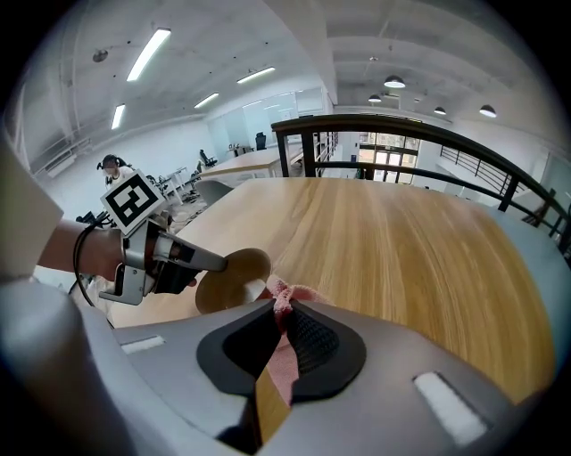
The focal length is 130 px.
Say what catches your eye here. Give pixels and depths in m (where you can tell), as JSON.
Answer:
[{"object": "cloth", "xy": [284, 343]}, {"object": "bowl", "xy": [231, 278], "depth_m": 0.207}]

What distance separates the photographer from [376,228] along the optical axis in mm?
281

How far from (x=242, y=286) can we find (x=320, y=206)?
30.2 centimetres

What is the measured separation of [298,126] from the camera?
0.570 m

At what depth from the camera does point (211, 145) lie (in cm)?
556.5

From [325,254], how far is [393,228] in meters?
0.189

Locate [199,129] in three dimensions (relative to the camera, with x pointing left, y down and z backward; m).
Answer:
(3.957, -4.783, -4.779)

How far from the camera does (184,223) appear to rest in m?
2.361

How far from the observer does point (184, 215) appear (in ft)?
8.609

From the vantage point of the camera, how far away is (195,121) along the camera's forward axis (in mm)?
4482

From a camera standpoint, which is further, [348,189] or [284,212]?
[348,189]

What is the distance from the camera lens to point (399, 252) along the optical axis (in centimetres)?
22.1

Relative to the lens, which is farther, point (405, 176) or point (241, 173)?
point (405, 176)

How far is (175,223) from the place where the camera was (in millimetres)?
2488

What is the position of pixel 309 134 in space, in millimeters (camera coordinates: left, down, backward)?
(-124, -486, -585)

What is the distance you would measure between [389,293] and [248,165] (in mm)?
1228

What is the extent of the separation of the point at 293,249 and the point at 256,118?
615.1 centimetres

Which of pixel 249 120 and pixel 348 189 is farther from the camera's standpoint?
pixel 249 120
